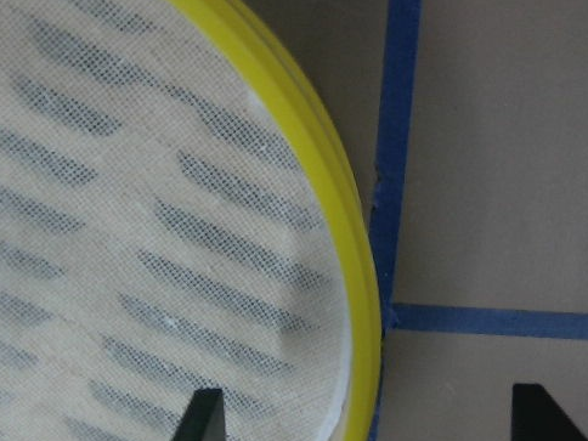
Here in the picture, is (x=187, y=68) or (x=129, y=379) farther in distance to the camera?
(x=129, y=379)

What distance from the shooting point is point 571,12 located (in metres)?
0.16

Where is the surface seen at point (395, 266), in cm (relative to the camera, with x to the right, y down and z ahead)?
(3.4, 1.6, 19.0)

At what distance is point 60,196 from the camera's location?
165 mm

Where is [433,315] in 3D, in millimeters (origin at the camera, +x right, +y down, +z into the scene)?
(48, 33, 195)

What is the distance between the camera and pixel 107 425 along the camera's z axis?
0.609ft

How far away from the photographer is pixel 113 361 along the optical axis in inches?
7.07

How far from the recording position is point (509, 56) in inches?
6.62

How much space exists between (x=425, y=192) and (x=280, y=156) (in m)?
0.06

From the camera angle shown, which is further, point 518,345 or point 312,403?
point 518,345

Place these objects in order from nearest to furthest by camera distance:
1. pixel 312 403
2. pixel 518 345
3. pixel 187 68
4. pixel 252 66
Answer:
pixel 252 66, pixel 187 68, pixel 312 403, pixel 518 345

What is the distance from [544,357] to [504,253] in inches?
1.70

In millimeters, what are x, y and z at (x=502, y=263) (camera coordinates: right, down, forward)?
(70, 14, 188)

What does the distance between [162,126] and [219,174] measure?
2.0 centimetres

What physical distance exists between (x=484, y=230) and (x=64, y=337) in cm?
13.7

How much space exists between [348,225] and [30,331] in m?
0.11

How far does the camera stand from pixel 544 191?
0.18 meters

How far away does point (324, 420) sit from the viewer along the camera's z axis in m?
0.17

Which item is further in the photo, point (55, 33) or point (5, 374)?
point (5, 374)

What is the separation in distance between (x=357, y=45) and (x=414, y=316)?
93 mm

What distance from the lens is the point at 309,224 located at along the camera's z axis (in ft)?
0.52

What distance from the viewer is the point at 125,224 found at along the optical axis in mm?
166

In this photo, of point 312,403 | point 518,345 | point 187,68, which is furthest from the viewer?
point 518,345
